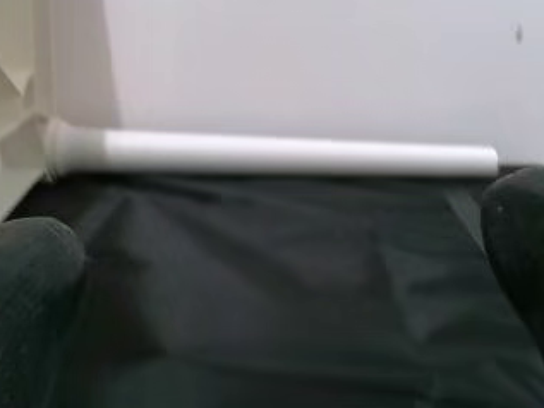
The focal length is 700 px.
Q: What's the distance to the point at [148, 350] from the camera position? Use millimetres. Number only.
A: 334
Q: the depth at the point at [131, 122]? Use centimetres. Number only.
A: 63.5
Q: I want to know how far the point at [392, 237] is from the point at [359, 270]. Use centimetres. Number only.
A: 7.5
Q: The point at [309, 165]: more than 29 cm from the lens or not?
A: yep
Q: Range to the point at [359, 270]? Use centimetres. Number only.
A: 45.1
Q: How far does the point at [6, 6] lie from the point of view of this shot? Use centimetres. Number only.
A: 47.7
